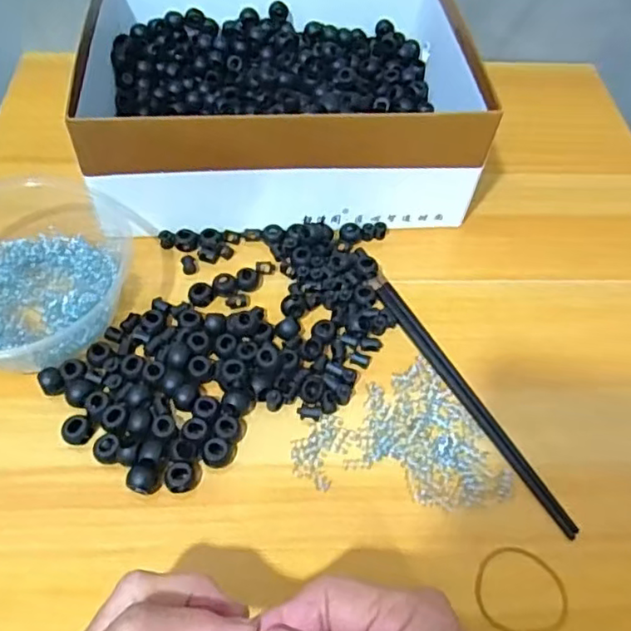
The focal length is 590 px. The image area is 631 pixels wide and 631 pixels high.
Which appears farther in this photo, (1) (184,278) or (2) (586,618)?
(1) (184,278)

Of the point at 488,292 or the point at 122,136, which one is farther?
the point at 488,292

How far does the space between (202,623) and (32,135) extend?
1.551 feet

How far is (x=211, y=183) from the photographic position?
0.436 metres

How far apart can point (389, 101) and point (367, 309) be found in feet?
0.717

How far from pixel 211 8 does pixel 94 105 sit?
0.140 metres

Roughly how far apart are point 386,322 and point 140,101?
11.27 inches

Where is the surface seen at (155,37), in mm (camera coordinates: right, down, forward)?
(-142, -246, 515)

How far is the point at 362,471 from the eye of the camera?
0.362 m

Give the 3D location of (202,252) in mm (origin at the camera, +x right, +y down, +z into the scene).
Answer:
(-86, -48, 448)

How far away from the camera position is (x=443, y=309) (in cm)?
43.8

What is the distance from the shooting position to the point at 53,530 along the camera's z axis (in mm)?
334

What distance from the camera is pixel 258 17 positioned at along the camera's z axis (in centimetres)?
53.2

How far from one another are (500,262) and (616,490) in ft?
0.622

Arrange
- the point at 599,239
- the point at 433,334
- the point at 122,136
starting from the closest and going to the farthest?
the point at 122,136
the point at 433,334
the point at 599,239

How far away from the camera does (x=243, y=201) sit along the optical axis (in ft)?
1.472

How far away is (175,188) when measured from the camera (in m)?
0.431

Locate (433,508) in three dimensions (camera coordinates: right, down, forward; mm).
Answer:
(69, 113, 352)

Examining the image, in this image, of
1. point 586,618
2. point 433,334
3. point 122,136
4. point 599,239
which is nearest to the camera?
point 586,618

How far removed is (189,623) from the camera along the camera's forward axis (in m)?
0.239

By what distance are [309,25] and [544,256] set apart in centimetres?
29.8

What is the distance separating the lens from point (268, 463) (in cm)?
36.3
